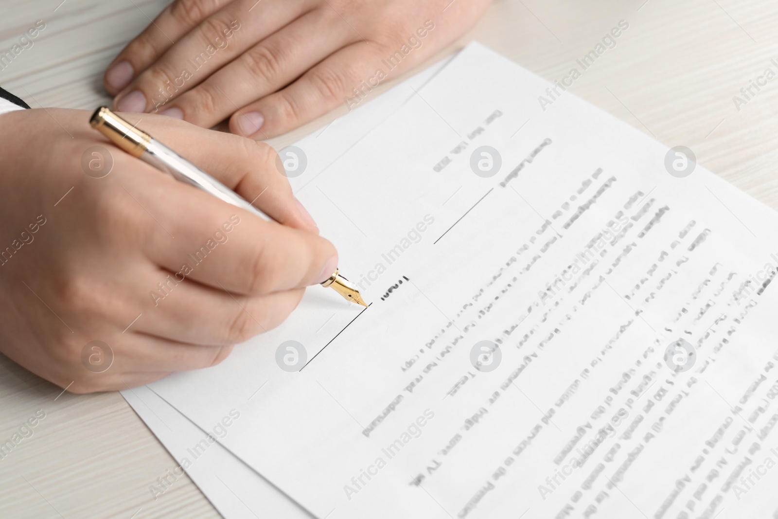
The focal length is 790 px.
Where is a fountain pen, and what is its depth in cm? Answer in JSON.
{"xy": [190, 176], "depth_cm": 27.4}
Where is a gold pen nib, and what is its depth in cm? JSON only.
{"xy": [344, 289], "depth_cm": 30.6}
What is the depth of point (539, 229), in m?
0.32
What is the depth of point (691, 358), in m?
0.29
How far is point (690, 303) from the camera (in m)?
0.30
